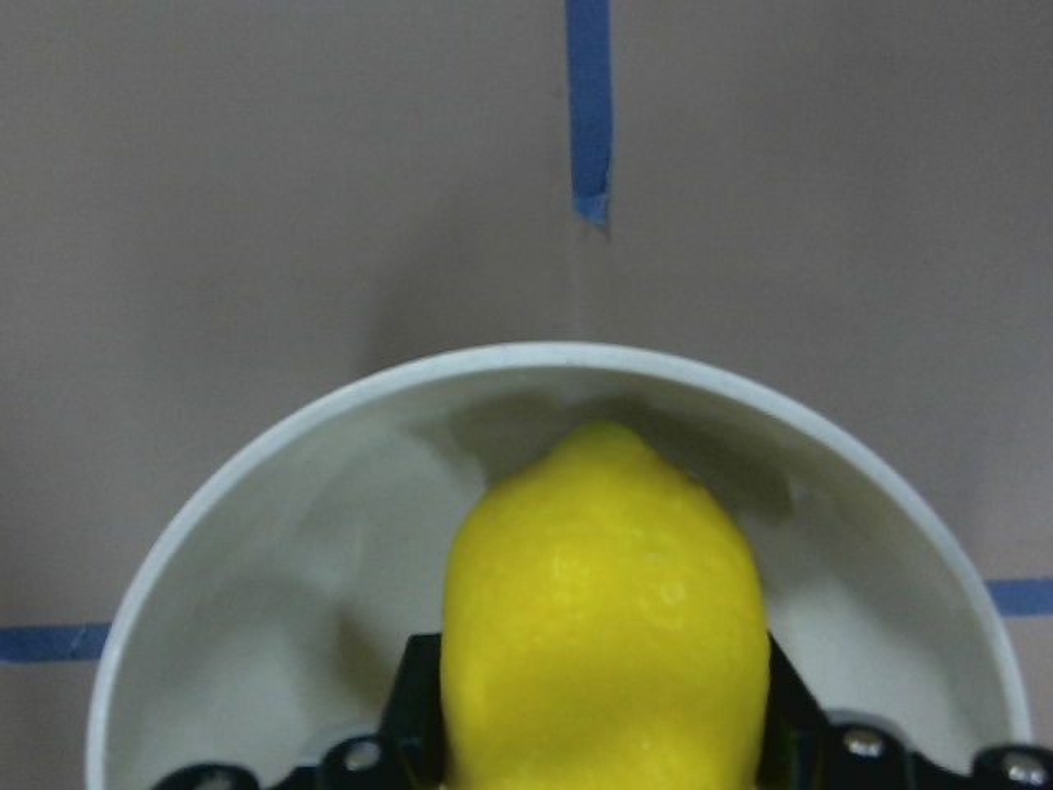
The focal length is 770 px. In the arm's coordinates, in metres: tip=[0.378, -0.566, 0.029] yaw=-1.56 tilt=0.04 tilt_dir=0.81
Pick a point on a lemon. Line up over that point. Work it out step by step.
Lemon: at (601, 608)
Where the gripper would land: (586, 670)
Gap right in the picture: about 0.002 m
Gap up in the picture: about 0.023 m
Picture right, in the arm's axes = (cos(yaw), sin(yaw)) = (cos(-1.56), sin(-1.56)) = (0.011, -1.000)
Picture up, in the arm's axes = (-sin(yaw), cos(yaw)) = (1.000, 0.011)
Move = gap right * picture right + gap up * picture up = 0.002 * (0.011, -1.000) + 0.023 * (1.000, 0.011) = (0.023, -0.002) m
Goal = tip + move = (0.378, -0.566) + (0.023, -0.002) = (0.401, -0.568) m
Length of the move = sqrt(0.023^2 + (-0.002)^2) = 0.023 m
Lined up to begin with (within 0.02 m)? 0.023 >= 0.02, so no
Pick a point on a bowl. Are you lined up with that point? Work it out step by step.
Bowl: at (249, 492)
Where the gripper would land: (586, 670)
Gap right in the picture: about -0.056 m
Gap up in the picture: about 0.046 m
Picture right, in the arm's axes = (cos(yaw), sin(yaw)) = (cos(-1.56), sin(-1.56)) = (0.011, -1.000)
Picture up, in the arm's axes = (-sin(yaw), cos(yaw)) = (1.000, 0.011)
Move = gap right * picture right + gap up * picture up = -0.056 * (0.011, -1.000) + 0.046 * (1.000, 0.011) = (0.045, 0.057) m
Goal = tip + move = (0.378, -0.566) + (0.045, 0.057) = (0.423, -0.509) m
Length of the move = sqrt(0.045^2 + 0.057^2) = 0.073 m
Lined up (within 0.02 m)? 0.073 >= 0.02, so no
